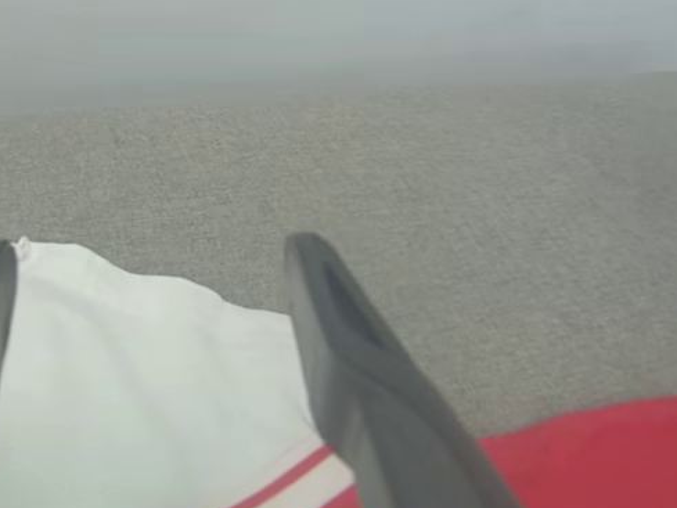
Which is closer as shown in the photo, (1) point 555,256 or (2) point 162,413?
(2) point 162,413

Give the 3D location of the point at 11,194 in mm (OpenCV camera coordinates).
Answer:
(-140, -25, 272)

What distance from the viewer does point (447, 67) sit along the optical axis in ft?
2.070

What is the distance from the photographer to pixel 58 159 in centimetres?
29.5

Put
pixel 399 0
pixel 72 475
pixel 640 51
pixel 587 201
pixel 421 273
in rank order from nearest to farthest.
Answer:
pixel 72 475
pixel 421 273
pixel 587 201
pixel 399 0
pixel 640 51

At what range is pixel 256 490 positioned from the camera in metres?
0.224

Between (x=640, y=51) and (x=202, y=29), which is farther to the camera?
(x=640, y=51)

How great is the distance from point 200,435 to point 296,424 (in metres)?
0.034

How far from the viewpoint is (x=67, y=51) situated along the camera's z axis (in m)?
0.448

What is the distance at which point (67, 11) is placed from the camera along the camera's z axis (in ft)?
1.388

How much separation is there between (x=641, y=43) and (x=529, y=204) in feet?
1.517

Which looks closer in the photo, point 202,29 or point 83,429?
point 83,429

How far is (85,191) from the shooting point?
0.284m

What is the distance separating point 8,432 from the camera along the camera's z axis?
207 mm

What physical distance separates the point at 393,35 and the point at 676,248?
0.298 meters

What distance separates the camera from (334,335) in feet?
0.287

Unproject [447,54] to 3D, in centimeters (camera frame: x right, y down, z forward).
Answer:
(9.3, -17.6, 62.0)

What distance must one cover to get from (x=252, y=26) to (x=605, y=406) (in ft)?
1.165

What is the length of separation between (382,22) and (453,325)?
0.342 metres

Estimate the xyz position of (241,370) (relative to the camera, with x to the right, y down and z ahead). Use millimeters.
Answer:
(-35, 42, 248)

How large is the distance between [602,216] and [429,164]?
0.085 m

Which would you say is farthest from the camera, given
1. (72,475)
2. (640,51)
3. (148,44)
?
(640,51)

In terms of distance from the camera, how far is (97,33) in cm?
44.6
